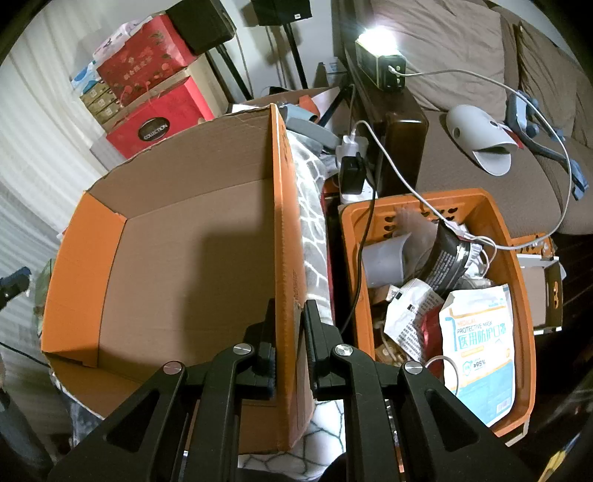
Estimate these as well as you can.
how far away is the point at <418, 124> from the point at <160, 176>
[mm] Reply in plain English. The distance from the point at <160, 176> to the point at <418, 124> is 383 millimeters.
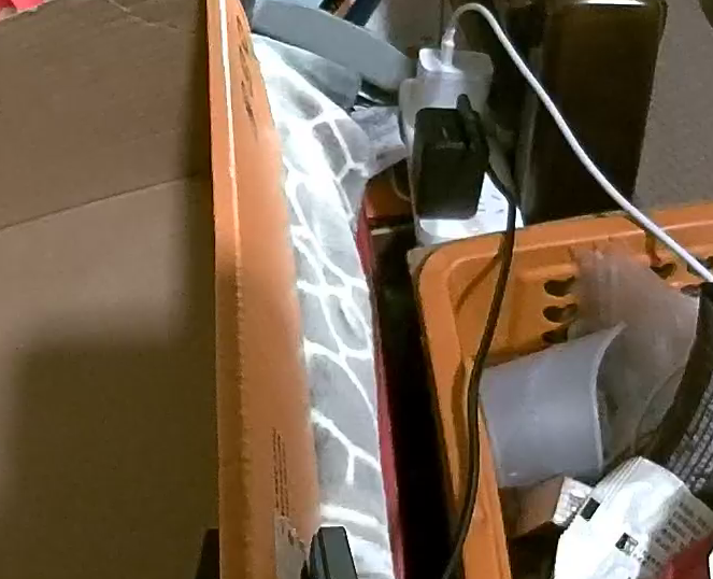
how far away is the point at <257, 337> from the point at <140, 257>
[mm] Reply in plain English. The distance from the point at <140, 257> to the point at <257, 337> is 138 millimeters.
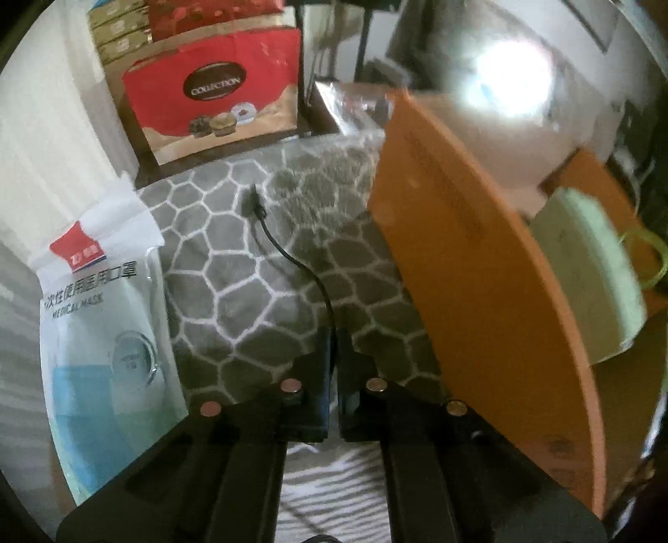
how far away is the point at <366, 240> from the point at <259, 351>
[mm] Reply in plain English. The distance from the point at <259, 351> to the point at <366, 240> is 100 millimeters.
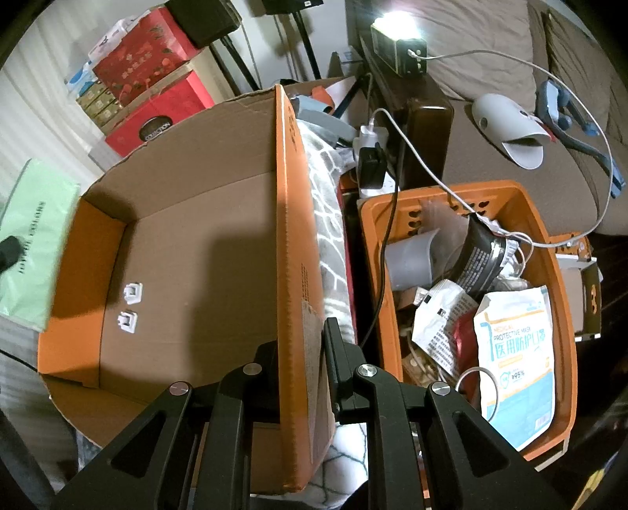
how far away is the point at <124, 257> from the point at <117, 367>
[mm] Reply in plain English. The distance from the point at <117, 367> to the point at <124, 257> is 146 millimeters.
